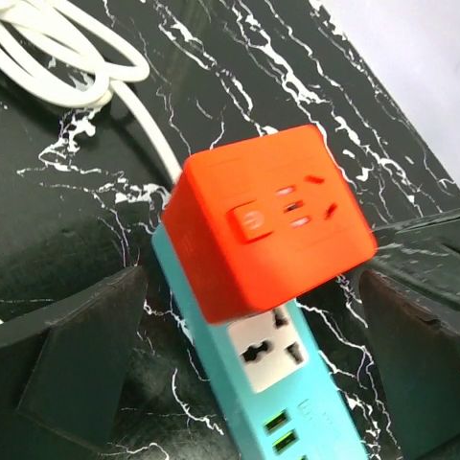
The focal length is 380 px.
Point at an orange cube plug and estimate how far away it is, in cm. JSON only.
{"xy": [264, 220], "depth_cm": 12.8}
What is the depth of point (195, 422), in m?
0.183
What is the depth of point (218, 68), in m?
0.266
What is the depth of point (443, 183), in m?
0.339
